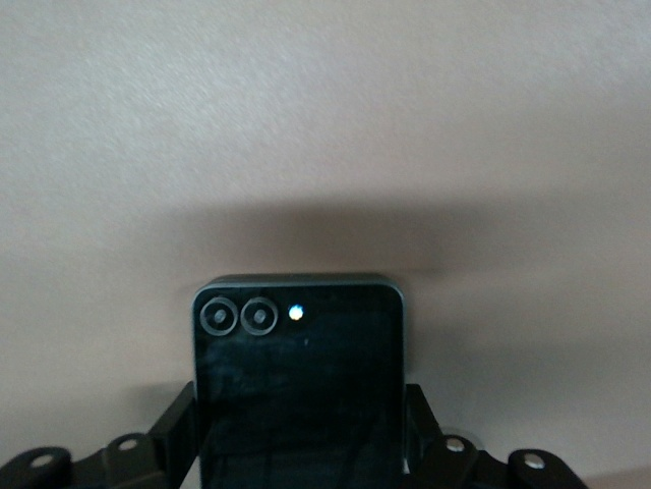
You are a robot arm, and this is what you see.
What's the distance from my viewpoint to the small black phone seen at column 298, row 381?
around 5.4 in
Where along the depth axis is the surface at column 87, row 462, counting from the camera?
around 4.3 in
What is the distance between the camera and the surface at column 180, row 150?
around 5.2 in
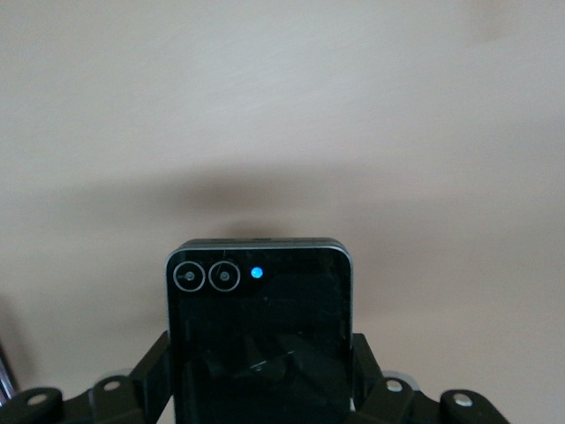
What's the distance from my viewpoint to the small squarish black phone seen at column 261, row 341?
around 5.4 in
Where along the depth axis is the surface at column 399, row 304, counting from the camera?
around 10.0 in
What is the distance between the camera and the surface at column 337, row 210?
around 9.2 in
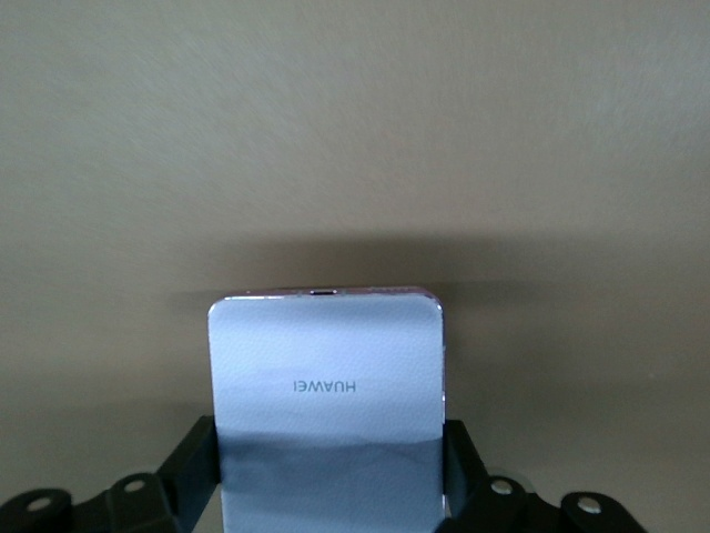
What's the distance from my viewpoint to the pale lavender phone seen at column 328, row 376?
around 5.4 in
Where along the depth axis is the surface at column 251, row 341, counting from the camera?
around 5.4 in
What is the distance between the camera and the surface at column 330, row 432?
around 5.5 in
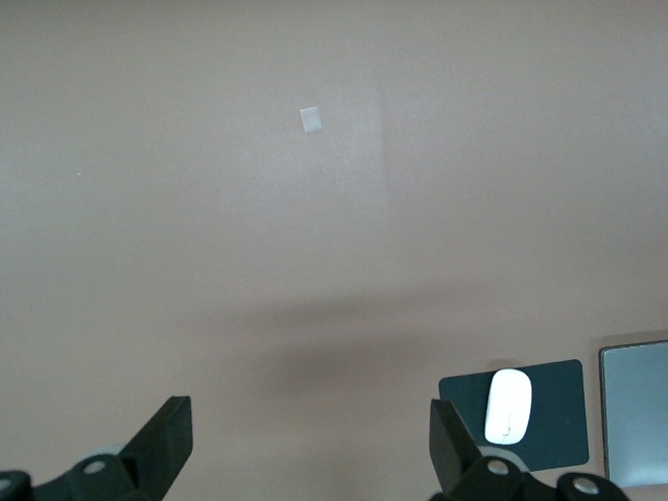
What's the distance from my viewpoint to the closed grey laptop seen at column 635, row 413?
around 22.5 in
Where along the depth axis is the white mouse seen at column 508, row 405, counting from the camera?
around 22.1 in
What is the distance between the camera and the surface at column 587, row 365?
around 22.5 in
